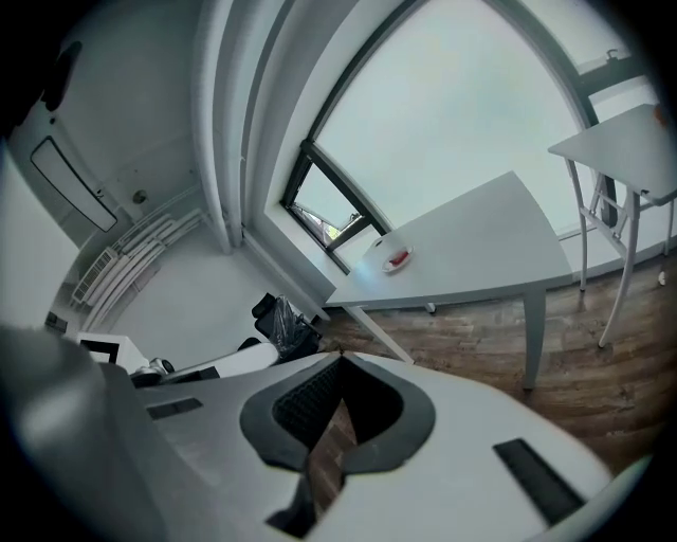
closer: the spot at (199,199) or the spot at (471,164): The spot at (471,164)
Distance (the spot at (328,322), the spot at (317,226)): 1.46 metres
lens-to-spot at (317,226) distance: 2.01 metres
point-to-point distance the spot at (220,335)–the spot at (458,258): 2.82 metres
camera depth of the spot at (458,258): 0.33 metres
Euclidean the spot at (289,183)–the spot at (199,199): 1.61 metres
